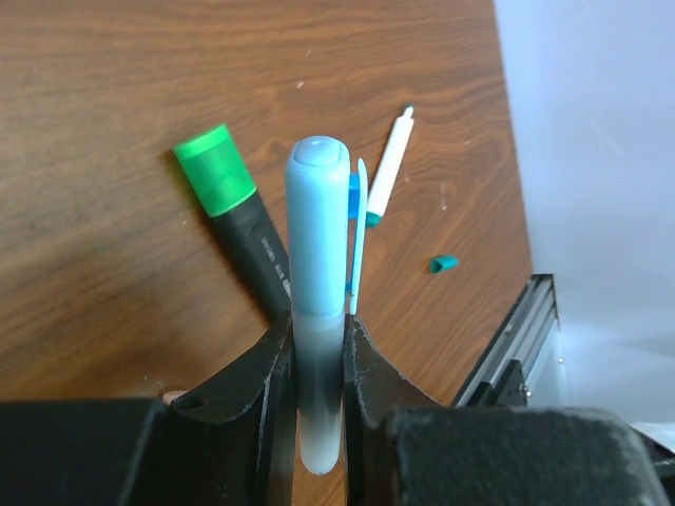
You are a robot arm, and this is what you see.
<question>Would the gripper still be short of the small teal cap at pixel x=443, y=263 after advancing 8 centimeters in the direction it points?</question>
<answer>Yes</answer>
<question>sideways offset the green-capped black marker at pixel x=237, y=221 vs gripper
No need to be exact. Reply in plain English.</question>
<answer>4 centimeters to the left to line up with the green-capped black marker at pixel x=237, y=221.</answer>
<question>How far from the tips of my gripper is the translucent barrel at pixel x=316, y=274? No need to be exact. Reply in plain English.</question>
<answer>Around 5 centimeters, I'd say.</answer>
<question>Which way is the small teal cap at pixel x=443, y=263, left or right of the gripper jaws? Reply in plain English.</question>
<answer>Right, judging by the image.</answer>
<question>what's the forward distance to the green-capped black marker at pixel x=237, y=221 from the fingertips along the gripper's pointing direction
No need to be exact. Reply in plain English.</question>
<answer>About 5 centimeters along the axis.</answer>
